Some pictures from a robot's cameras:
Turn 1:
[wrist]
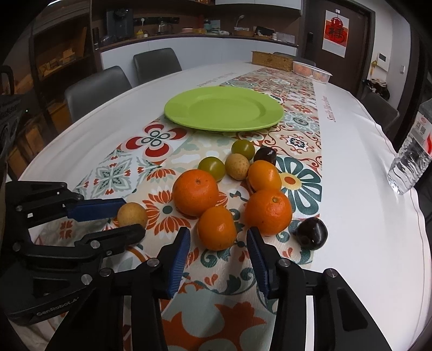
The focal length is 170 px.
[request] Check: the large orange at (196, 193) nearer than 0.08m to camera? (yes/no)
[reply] no
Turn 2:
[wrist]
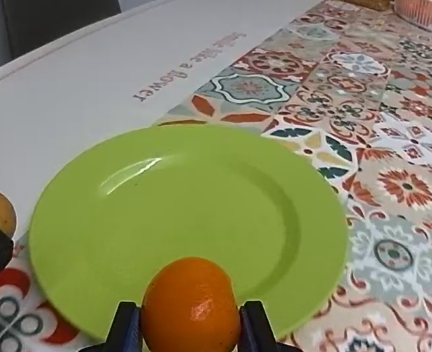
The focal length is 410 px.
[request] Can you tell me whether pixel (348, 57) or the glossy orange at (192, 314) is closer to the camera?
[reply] glossy orange at (192, 314)
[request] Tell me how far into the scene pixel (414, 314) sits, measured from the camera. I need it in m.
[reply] 0.234
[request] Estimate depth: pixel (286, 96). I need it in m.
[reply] 0.457
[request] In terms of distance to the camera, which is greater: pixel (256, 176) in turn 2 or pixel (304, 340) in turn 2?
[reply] pixel (256, 176) in turn 2
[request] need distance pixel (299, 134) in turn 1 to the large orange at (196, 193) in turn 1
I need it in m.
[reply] 0.214
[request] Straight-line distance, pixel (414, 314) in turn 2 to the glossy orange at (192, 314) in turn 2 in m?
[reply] 0.198
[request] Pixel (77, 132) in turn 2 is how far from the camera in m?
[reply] 0.380
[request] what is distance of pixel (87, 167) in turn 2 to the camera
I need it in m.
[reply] 0.308
